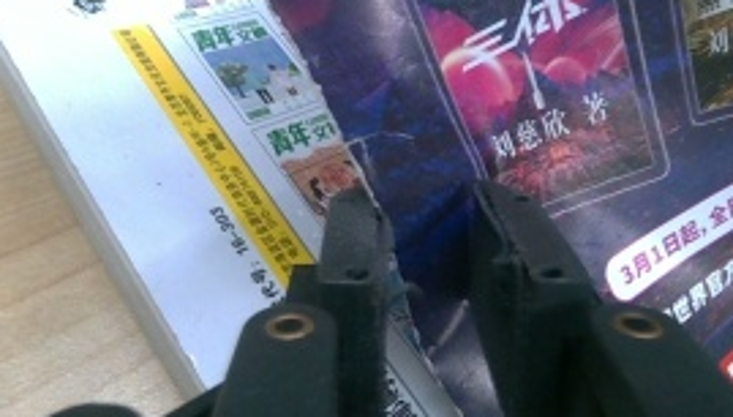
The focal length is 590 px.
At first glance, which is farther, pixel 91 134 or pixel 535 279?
pixel 91 134

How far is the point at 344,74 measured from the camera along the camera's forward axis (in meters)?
0.089

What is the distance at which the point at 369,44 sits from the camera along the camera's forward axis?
9.0cm

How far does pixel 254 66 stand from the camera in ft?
0.495

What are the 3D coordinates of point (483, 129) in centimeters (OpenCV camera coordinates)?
(2.0, -1.3, 10.0)

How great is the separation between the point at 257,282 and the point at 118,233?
0.092 ft

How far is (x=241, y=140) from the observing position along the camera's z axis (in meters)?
0.137

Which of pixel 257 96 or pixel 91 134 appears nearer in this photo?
pixel 91 134

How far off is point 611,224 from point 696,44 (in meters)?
0.038

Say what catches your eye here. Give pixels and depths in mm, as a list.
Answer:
- cover (638, 77): 110 mm

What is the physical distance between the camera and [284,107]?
14.7 centimetres

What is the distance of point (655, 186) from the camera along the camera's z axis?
12.0 centimetres

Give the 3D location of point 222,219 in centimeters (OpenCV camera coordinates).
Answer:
(-3.0, 0.2, 12.3)

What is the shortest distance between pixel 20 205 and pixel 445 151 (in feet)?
0.334

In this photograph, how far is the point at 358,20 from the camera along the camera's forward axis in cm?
8.8

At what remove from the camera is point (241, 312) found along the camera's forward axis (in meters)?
0.113

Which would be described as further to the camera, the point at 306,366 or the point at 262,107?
the point at 262,107

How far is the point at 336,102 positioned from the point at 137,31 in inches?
3.11
